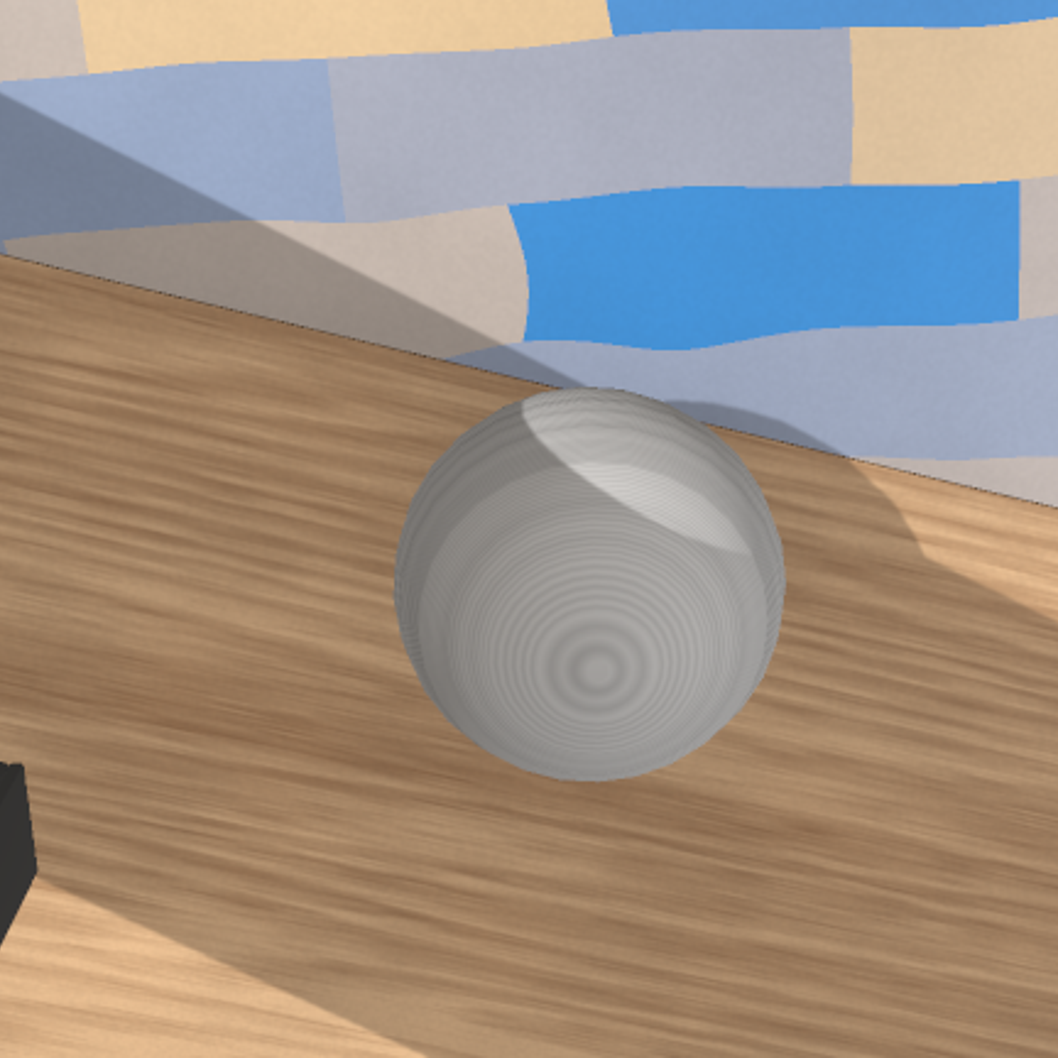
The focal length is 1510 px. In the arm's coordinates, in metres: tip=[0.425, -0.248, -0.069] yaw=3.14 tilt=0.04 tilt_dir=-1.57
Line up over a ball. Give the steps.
Ball: pixel (589, 584)
Going straight down, the gripper lands at: (643, 732)
Error right in the image ≈ -0.005 m
Error up in the image ≈ 0.015 m
Image right, in the arm's axes = (cos(yaw), sin(yaw)) = (cos(3.14), sin(3.14)) = (-1.000, 0.002)
Image up, in the arm's axes = (-sin(yaw), cos(yaw)) = (-0.002, -1.000)
Move = error right × image right + error up × image up = -0.005 × (-1.000, 0.002) + 0.015 × (-0.002, -1.000) = (0.005, -0.015) m
Goal = tip + move = (0.425, -0.248) + (0.005, -0.015) = (0.430, -0.263) m
Length of the move = √(0.005² + (-0.015)²) = 0.016 m
Lined up before the move (within 0.02 m)? 0.016 < 0.02, so yes
